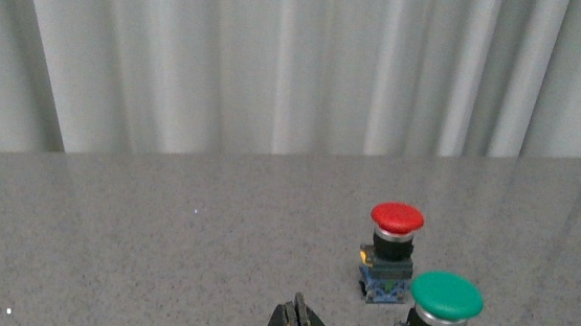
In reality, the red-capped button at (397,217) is 0.037m wide.
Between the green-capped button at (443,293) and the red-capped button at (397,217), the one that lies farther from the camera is the red-capped button.
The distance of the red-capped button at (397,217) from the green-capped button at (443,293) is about 0.087m.
